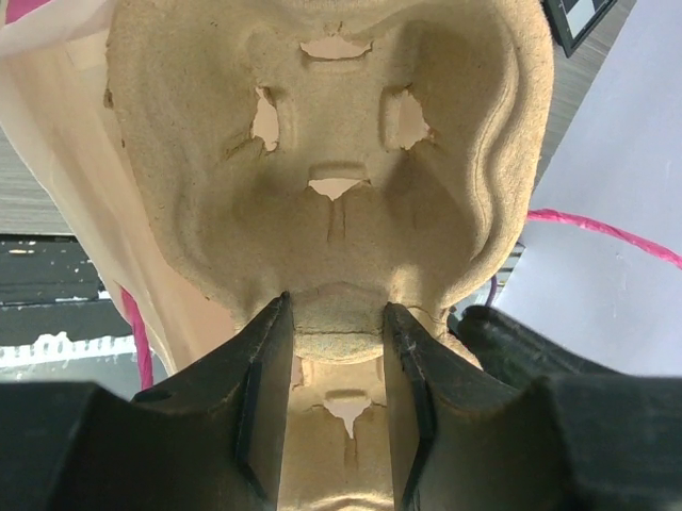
The photo places point (437, 467) at a depth of 67 millimeters.
The Euclidean distance from point (218, 141) to point (662, 390) measures 120 millimeters.
For point (561, 120) versus point (662, 390), the deeper object is point (561, 120).
The z-distance from the camera to point (470, 210) is 127 millimeters.
